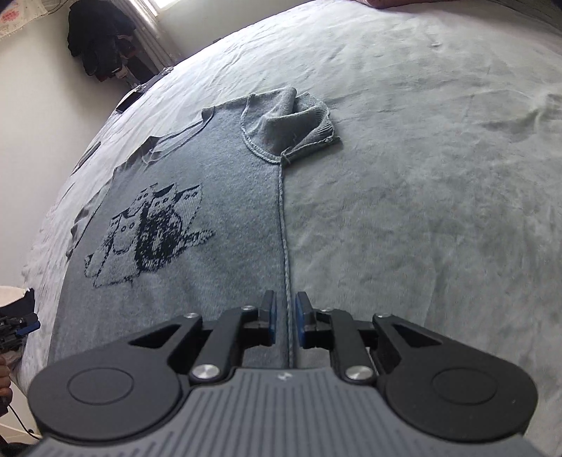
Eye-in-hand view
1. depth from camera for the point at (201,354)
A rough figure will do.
approximately 66 mm
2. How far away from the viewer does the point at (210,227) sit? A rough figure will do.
approximately 264 mm
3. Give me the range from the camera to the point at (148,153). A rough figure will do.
approximately 478 mm
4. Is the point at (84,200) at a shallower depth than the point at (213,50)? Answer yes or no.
yes
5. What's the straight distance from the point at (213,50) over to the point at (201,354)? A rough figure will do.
approximately 1324 mm
